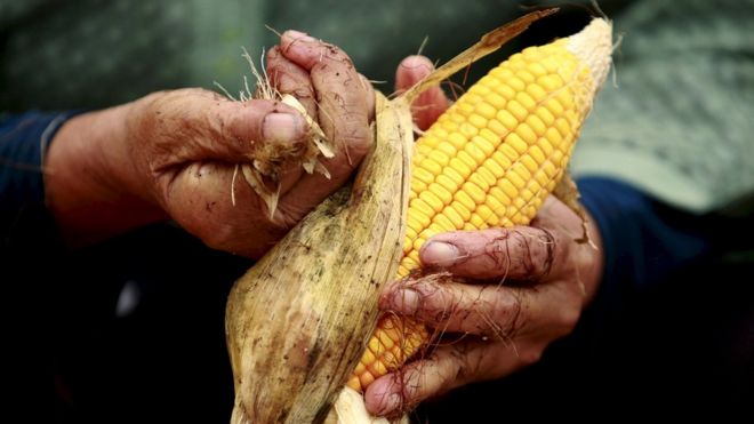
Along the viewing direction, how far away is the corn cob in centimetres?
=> About 52.6 centimeters.
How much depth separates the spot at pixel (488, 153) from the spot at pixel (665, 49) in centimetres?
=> About 23.7 centimeters.
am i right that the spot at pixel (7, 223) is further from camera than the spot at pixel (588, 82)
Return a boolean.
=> True
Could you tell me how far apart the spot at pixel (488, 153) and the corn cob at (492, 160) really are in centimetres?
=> About 0.4 centimeters.
